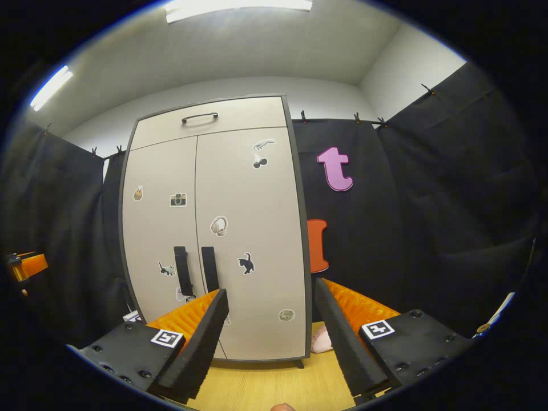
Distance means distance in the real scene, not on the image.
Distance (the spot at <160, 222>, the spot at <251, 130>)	0.393 metres
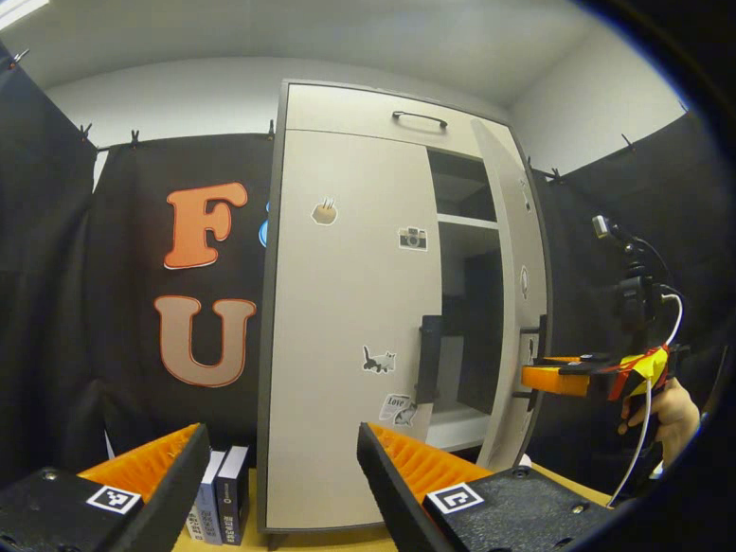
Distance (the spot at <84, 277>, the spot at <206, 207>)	0.497 metres
